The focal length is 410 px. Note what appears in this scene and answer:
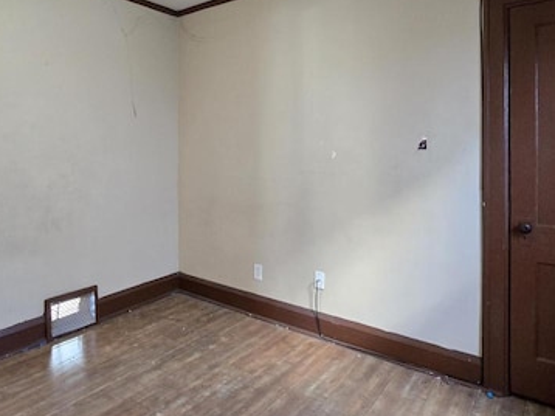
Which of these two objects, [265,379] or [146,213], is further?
[146,213]

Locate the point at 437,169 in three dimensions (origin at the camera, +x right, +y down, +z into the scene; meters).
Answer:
(0.91, -0.24, 2.48)

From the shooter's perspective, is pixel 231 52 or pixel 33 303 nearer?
pixel 33 303

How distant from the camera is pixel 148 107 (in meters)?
3.35

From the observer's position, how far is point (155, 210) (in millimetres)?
3546

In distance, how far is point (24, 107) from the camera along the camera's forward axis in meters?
2.49

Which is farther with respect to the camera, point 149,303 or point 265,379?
point 149,303

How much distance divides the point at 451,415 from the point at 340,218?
1.19 metres

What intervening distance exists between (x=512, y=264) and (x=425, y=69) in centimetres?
116

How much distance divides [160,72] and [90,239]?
1.52 m

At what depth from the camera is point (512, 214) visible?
231cm

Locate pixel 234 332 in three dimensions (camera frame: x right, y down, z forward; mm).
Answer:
(-325, 862, 3073)

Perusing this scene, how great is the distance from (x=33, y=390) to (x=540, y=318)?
269 centimetres

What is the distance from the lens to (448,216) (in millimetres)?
2480

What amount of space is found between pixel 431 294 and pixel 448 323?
6.8 inches

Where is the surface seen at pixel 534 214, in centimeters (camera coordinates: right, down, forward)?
(129, 1, 226)

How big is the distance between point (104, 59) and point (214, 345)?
7.30 feet

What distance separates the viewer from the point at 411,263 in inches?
104

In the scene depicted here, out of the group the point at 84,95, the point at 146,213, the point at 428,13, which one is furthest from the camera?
the point at 146,213

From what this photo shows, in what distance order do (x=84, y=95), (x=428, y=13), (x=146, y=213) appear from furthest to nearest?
(x=146, y=213) → (x=84, y=95) → (x=428, y=13)

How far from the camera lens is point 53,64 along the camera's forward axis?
2608mm

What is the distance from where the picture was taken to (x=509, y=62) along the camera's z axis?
7.22ft

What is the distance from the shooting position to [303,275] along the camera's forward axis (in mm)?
3099
